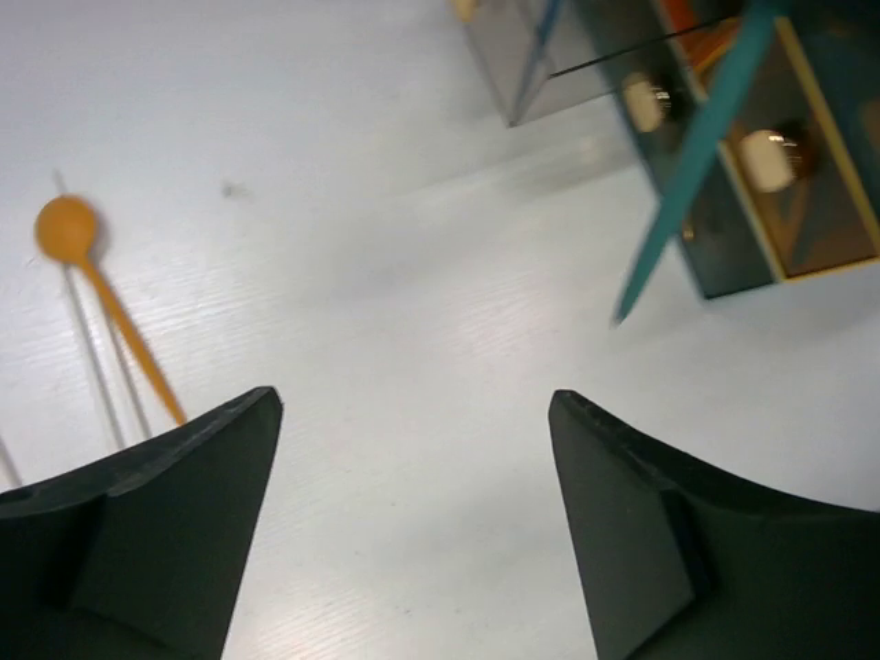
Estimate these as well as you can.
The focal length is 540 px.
In which direction, right or left, would the round knob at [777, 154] travel across the frame if it were taken away from the middle? -> Right
Which half of the photo should I crop off to remove the round knob, left or right? -> Right
